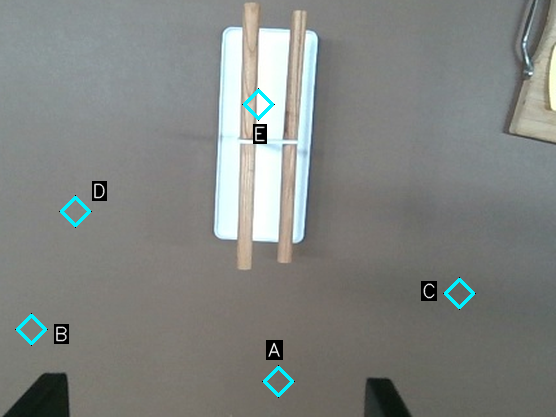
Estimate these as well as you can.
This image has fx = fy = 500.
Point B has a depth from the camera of 60.7 cm.
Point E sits 52.4 cm from the camera.
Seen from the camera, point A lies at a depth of 62.8 cm.
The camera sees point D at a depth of 58.7 cm.
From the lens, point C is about 61.7 cm away.
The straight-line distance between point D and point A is 32.5 cm.
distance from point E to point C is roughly 33.3 cm
